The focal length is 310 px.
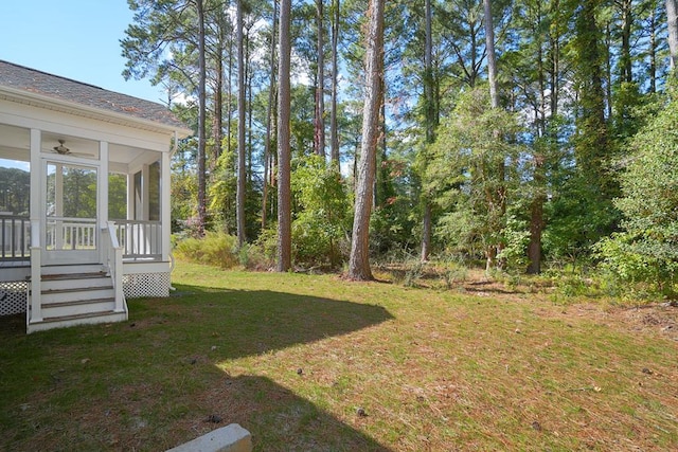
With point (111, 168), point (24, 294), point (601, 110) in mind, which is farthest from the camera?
point (601, 110)

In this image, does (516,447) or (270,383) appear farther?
(270,383)

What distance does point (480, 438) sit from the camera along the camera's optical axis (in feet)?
7.33

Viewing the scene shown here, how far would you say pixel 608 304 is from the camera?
6469 mm

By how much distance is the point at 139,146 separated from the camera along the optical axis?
6.66 metres

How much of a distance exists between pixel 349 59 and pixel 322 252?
13.9 m

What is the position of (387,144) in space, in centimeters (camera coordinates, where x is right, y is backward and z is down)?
(331, -2130, -560)

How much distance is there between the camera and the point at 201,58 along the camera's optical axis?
15.8 m

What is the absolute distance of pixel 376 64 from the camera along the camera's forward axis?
29.0ft

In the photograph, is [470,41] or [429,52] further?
[470,41]

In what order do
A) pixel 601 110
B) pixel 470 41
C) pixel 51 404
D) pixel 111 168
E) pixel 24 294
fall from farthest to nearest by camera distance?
pixel 470 41 > pixel 601 110 > pixel 111 168 > pixel 24 294 > pixel 51 404

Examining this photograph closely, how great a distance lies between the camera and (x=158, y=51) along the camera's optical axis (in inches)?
652

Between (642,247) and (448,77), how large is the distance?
15.8 meters

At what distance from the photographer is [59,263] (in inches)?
256

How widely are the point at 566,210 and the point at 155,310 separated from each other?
549 inches

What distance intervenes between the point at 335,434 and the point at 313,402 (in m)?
0.46

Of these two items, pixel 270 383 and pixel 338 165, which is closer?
pixel 270 383

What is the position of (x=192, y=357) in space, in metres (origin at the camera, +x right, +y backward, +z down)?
(-1.68, -3.55, 1.50)

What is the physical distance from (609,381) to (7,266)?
869cm

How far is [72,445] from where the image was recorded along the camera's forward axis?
2.07 metres

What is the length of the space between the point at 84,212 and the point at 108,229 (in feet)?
9.22

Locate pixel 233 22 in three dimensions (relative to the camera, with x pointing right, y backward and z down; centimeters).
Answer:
(-624, -1838, -1204)

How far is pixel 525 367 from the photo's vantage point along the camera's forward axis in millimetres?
3455
